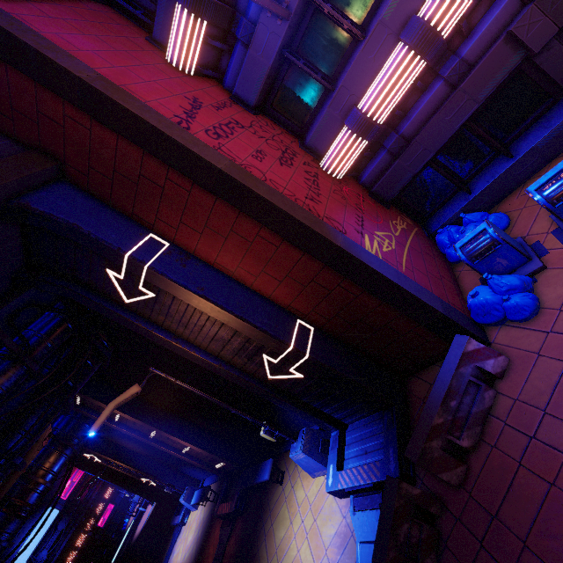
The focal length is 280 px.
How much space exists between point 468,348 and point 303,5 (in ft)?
26.9

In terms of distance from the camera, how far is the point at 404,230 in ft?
26.1

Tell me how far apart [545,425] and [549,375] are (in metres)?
0.81

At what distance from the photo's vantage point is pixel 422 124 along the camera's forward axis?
23.9 ft

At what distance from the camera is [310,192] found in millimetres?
6398

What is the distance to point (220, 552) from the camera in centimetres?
1104

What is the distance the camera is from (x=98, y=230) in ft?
18.2

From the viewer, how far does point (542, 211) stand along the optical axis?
20.9ft

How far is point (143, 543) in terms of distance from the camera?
23.8m

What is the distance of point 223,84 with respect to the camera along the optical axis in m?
7.86

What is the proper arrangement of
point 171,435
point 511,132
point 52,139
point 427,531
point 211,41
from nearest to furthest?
point 427,531 < point 52,139 < point 211,41 < point 511,132 < point 171,435

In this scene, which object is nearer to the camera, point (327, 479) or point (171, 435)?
point (327, 479)

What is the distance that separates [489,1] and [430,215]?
15.8 ft

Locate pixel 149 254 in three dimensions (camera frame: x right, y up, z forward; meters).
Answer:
(-2.73, 0.55, 5.80)

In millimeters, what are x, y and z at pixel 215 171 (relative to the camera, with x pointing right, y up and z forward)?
(-1122, 1875, 4820)

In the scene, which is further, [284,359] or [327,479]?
[327,479]

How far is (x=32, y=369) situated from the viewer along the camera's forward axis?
6750mm

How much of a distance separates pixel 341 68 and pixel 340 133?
1591mm

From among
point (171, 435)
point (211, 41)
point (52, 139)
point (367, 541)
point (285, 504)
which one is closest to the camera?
point (52, 139)

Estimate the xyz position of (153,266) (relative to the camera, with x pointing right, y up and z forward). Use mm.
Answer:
(-2575, 292, 5664)

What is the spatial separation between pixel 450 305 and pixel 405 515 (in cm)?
396

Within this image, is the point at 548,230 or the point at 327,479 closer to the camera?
the point at 548,230

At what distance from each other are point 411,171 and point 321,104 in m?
3.10
